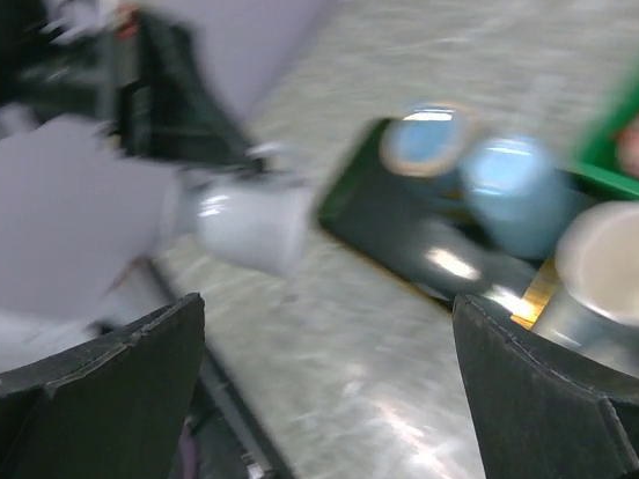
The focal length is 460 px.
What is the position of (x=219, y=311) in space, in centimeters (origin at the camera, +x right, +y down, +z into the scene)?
(-15.0, 10.9, 69.1)

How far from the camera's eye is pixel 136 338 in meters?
0.104

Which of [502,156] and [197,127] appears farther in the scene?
[502,156]

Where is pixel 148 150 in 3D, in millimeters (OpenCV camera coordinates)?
(-118, -61, 323)

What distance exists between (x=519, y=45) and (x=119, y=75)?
1.547 ft

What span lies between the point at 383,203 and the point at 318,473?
325mm

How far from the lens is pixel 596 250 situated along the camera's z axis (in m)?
0.313

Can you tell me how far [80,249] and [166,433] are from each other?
2.631ft

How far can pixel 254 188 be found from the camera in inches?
12.94

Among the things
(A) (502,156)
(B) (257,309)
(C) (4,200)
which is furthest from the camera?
(C) (4,200)

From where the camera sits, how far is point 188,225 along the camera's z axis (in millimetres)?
345

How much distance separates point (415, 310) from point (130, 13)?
37.4 cm

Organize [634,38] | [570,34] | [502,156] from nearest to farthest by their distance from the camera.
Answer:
[502,156] < [634,38] < [570,34]

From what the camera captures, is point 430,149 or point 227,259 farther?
point 430,149

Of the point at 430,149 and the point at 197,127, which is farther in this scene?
the point at 430,149

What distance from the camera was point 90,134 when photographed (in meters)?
0.746

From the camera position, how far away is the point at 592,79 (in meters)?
0.476

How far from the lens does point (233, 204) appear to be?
1.074 feet

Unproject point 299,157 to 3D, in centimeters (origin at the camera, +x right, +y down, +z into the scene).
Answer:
(-3.1, -12.8, 72.0)

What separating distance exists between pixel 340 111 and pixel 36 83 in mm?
451

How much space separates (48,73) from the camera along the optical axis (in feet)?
1.059

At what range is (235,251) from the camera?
1.108 feet

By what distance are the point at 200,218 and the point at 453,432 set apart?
0.303m
